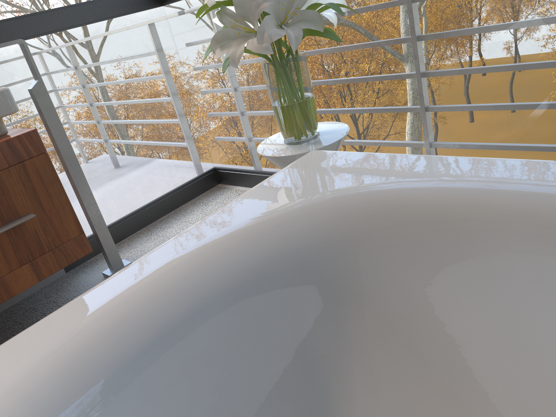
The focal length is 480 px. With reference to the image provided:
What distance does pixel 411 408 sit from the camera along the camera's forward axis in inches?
36.9

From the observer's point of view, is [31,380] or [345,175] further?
[345,175]

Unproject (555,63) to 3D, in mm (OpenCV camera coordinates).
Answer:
(2422, -1225, 4199)

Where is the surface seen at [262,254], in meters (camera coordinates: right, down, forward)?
(-0.03, 0.10, 0.96)

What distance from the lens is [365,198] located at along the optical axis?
1.00m

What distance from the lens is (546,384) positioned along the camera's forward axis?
825 millimetres

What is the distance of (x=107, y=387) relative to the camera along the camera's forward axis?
2.46 ft

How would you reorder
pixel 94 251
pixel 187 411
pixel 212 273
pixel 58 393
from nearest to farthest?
pixel 58 393, pixel 187 411, pixel 212 273, pixel 94 251

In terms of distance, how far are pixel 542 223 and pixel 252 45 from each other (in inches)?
32.3

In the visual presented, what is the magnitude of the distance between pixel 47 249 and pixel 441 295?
52.6 inches

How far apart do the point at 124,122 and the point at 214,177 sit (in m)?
5.52

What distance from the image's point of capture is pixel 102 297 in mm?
875

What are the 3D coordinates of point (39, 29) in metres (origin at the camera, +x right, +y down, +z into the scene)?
(-1.00, -0.73, 2.02)

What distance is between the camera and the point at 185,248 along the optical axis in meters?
0.97

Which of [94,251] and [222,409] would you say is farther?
[94,251]

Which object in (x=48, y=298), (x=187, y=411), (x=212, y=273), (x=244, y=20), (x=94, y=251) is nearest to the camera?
(x=187, y=411)

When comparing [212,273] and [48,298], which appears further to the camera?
[48,298]

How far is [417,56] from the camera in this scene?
505cm

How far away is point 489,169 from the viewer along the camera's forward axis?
0.96 m

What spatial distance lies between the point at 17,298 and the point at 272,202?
5.06ft

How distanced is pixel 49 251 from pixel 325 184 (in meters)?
1.09

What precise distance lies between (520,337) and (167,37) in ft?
15.8

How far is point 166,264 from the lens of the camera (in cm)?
93
